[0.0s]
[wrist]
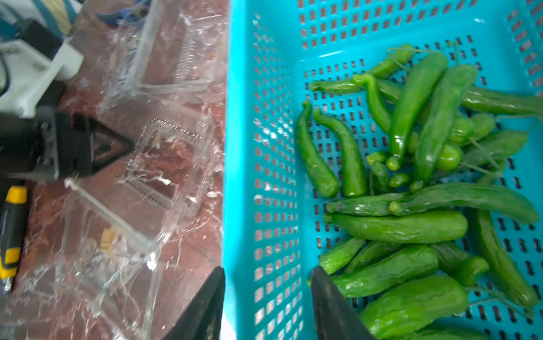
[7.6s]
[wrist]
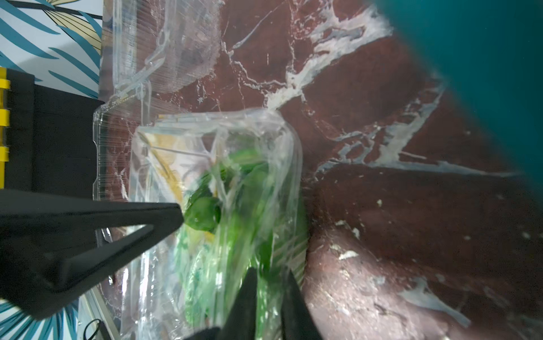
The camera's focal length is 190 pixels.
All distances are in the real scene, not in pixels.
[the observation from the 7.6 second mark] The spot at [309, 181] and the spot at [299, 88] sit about 6 cm from each other.
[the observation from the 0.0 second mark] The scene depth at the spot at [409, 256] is 15 cm.
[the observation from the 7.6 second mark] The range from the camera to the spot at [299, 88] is 14 cm.
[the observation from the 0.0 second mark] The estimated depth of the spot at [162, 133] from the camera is 29 cm.
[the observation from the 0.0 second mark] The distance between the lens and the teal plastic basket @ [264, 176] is 14 cm.
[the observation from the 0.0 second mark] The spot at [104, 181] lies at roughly 30 cm from the camera.
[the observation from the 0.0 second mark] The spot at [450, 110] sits 15 cm from the camera.
